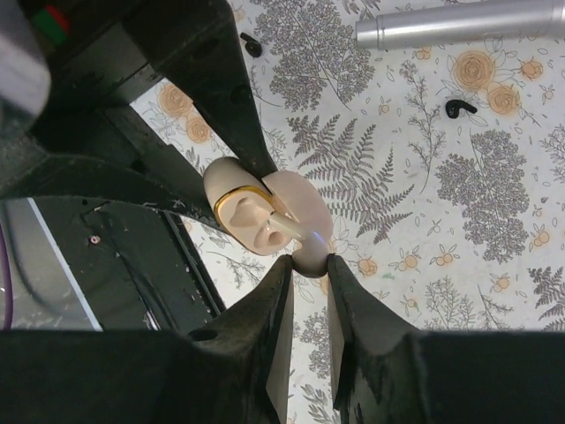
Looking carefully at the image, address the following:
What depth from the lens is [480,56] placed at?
1.181 ft

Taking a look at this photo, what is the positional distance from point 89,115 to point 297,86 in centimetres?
29.0

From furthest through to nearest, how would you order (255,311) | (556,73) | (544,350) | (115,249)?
(115,249), (556,73), (255,311), (544,350)

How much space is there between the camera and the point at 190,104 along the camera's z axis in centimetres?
41.0

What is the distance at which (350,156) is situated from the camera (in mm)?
385

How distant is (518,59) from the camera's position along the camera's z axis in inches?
13.95

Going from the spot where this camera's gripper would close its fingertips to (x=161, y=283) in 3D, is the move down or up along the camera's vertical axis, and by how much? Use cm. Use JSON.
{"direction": "down", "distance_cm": 5.7}

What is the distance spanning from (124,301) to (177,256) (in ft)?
0.254

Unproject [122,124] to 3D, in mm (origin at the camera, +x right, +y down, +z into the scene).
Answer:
(-61, -34, 151)

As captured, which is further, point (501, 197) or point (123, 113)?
point (501, 197)

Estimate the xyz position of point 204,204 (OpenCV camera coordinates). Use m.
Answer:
(-0.033, -0.003, 0.165)

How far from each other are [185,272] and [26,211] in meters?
0.194

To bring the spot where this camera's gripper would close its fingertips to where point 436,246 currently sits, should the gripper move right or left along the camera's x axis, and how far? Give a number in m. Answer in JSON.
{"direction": "right", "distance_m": 0.145}

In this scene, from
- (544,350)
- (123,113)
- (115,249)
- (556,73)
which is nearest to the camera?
(544,350)

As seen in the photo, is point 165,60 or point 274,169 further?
point 274,169

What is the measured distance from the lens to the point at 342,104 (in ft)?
1.262

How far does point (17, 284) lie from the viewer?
45.0 centimetres

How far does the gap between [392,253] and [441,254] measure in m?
0.050

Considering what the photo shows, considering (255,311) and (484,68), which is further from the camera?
(484,68)

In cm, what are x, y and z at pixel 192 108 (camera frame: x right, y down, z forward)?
(-9.3, -10.9, 41.0)

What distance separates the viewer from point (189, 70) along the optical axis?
0.100 meters

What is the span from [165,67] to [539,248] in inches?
15.54

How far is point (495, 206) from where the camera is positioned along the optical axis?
363mm

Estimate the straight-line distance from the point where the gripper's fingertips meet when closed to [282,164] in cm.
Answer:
25.8

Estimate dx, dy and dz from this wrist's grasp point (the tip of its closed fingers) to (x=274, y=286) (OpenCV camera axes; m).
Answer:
(-0.013, 0.001, -0.042)

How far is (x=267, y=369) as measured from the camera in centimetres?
6.2
